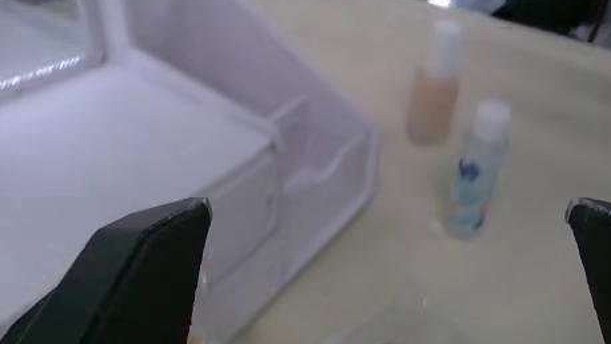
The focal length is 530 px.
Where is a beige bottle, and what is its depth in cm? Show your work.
Location: (428, 115)
Edge pixels: (415, 77), (458, 87)
Apparent span = √((458 - 415)² + (87 - 77)²) = 44 px
Actual span ≈ 3.9 cm
Depth = focal length × actual span / apparent span = 530 × 3.9 / 44 = 47.0 cm
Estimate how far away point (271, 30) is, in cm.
38.3
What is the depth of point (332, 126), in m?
0.382
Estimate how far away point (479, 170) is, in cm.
36.6
